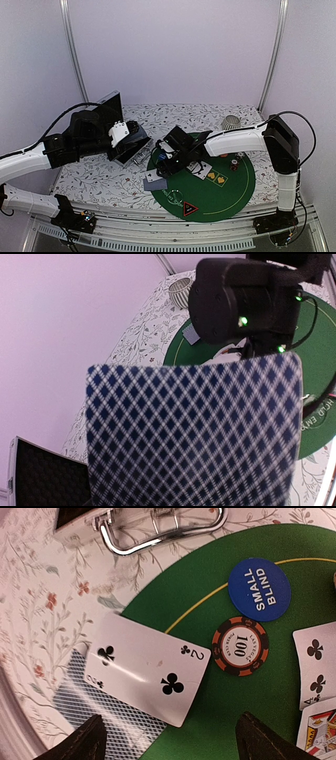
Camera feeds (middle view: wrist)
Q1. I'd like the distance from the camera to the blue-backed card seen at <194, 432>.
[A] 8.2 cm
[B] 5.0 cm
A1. B

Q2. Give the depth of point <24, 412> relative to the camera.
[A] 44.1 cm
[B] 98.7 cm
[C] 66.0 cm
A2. A

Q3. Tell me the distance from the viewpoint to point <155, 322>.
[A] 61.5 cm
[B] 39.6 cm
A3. A

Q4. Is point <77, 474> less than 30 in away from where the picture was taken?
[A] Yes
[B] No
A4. A

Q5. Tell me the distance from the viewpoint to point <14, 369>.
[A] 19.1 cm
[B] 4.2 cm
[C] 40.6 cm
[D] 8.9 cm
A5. C

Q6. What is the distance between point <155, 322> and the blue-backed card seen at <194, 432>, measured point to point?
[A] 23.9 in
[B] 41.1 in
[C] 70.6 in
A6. A

